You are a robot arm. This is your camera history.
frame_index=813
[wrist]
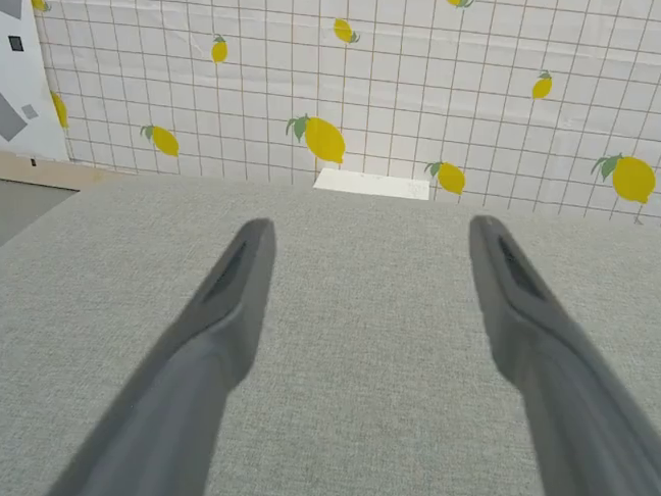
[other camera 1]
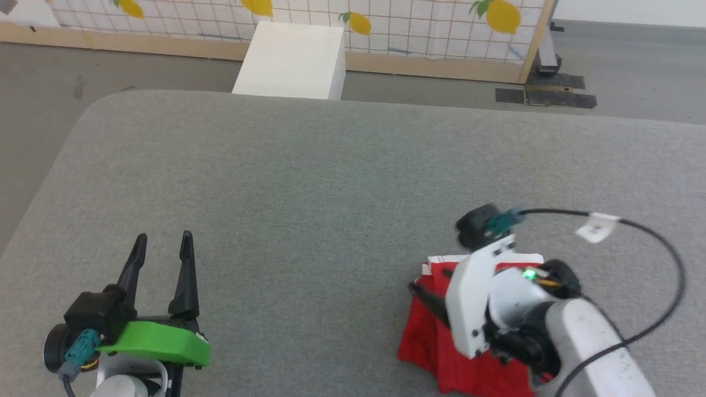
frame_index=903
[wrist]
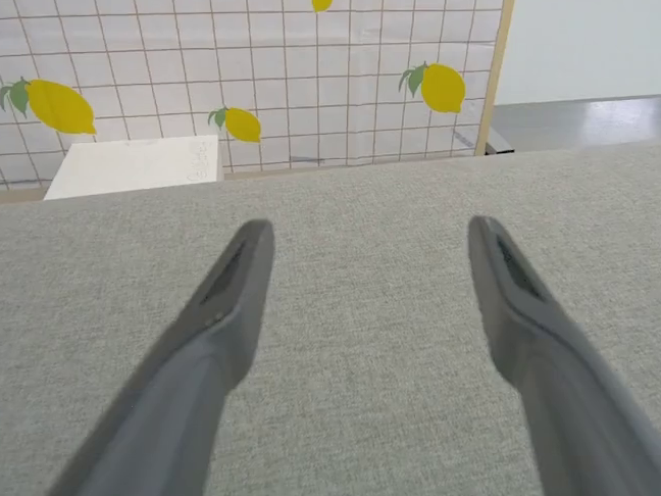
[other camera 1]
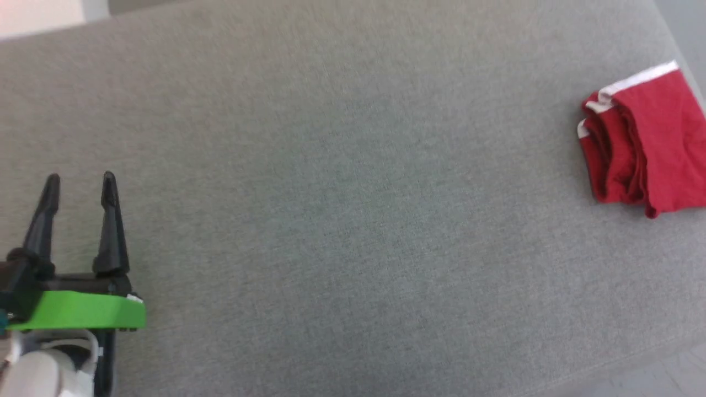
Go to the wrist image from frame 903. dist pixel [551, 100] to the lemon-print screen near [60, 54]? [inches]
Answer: roughly 37.6 inches
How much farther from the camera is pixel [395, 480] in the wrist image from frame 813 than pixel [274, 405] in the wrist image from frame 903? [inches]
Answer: 2.0 inches
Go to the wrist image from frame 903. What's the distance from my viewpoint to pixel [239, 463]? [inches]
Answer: roughly 6.6 inches
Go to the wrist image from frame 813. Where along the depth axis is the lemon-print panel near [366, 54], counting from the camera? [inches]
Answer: roughly 33.8 inches
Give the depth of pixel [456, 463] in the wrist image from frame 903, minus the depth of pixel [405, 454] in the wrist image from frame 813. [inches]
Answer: -3.0 inches
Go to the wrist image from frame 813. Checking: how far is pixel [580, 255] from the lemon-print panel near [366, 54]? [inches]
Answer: roughly 23.7 inches
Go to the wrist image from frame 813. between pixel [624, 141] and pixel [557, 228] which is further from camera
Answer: pixel [624, 141]
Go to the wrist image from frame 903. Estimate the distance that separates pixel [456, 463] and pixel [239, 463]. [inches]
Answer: roughly 2.8 inches
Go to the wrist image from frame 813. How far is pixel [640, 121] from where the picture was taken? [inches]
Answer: roughly 32.8 inches
